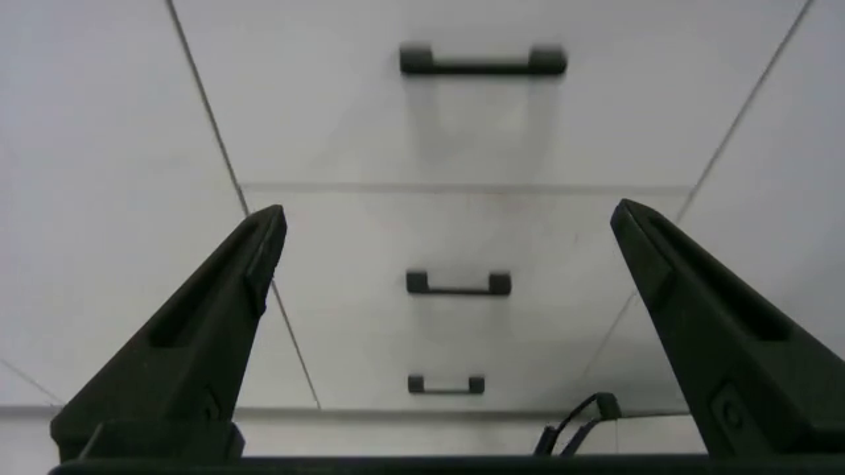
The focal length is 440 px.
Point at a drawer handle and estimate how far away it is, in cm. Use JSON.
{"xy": [547, 61], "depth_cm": 28.4}
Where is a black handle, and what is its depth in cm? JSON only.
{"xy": [473, 389], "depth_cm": 60.8}
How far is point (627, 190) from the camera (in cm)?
36.9
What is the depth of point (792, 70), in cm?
29.9
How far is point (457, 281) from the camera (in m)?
0.448
